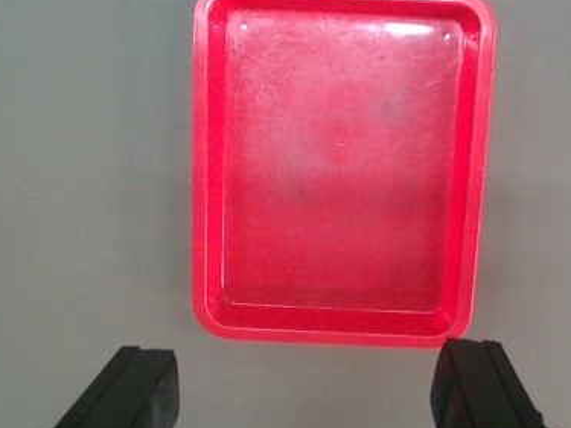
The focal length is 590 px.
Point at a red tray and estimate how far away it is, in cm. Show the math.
Location: (341, 93)
Edge pixels: (194, 156), (483, 169)
Size in the image = sqrt((483 - 194)^2 + (169 - 156)^2) = 289 px
True size ≈ 26.2 cm
Distance from the camera = focal length * true size / size in the image = 590 * 26.2 / 289 = 53.5 cm
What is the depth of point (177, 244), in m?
0.577
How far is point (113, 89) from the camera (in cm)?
55.3
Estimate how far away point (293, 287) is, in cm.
58.0
